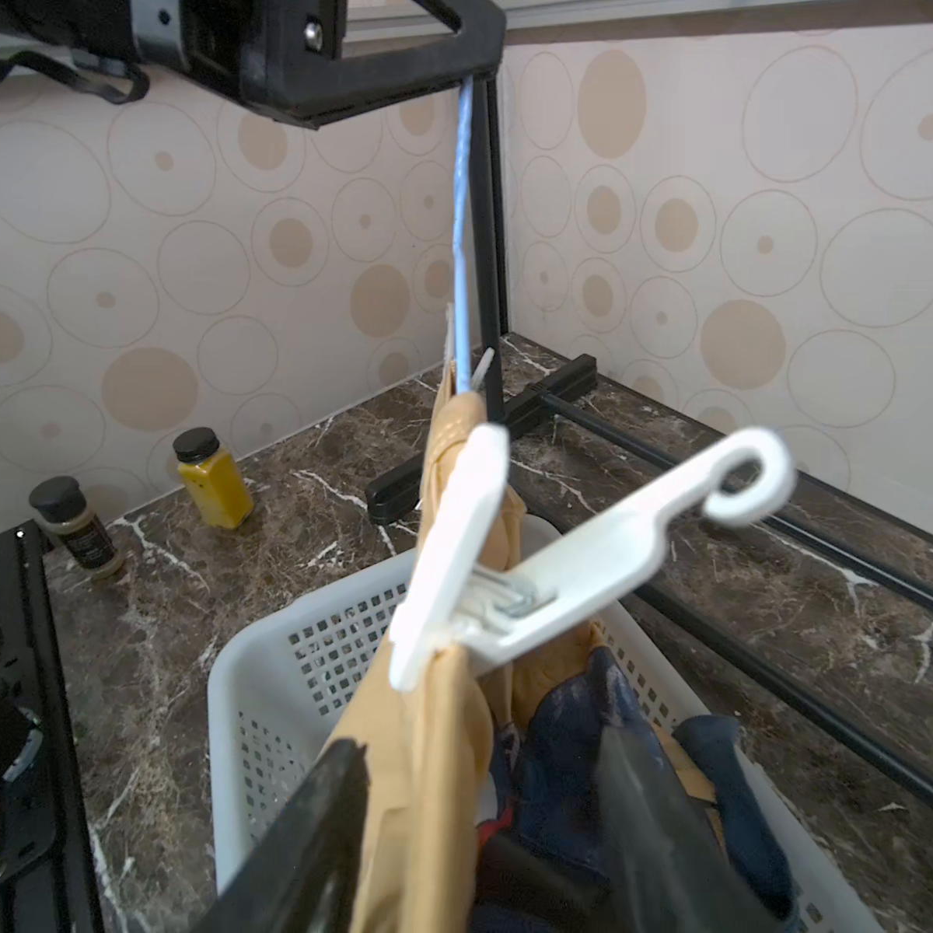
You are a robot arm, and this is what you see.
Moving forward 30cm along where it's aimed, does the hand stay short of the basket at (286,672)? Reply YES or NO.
NO.
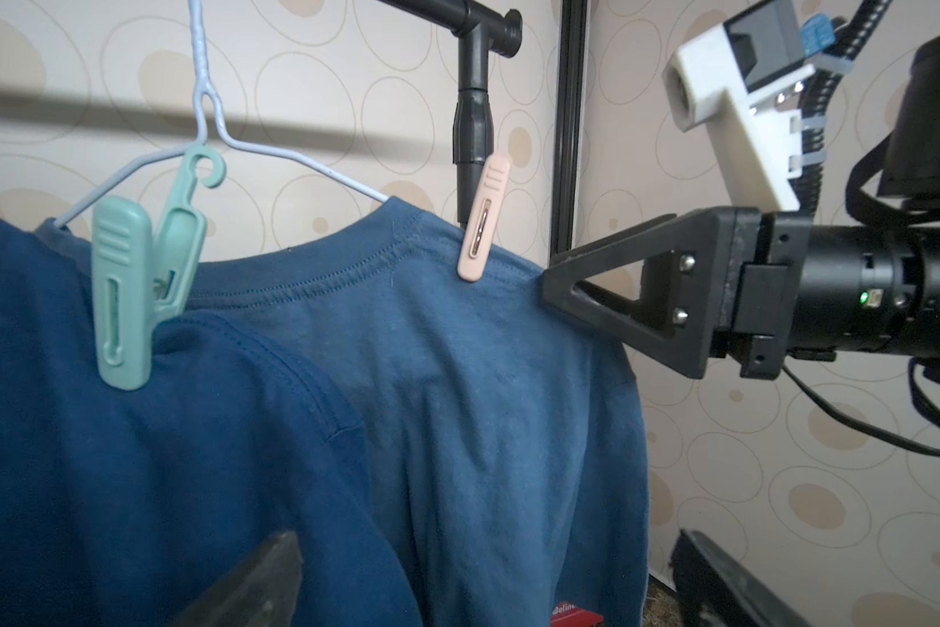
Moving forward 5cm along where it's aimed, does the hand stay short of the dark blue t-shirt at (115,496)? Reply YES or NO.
NO.
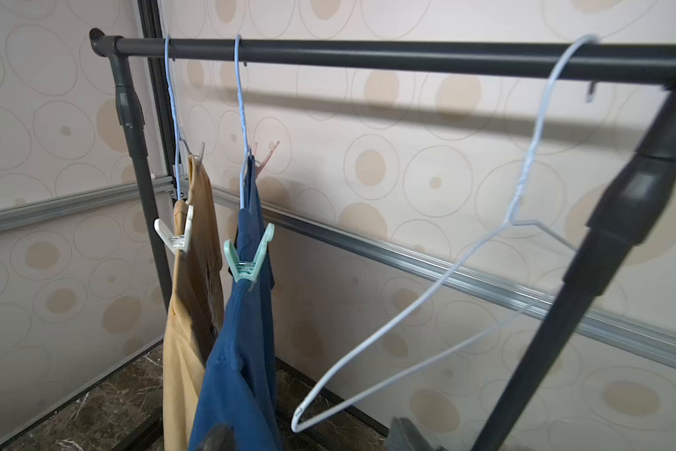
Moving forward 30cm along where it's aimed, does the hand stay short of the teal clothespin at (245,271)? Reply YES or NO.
NO.
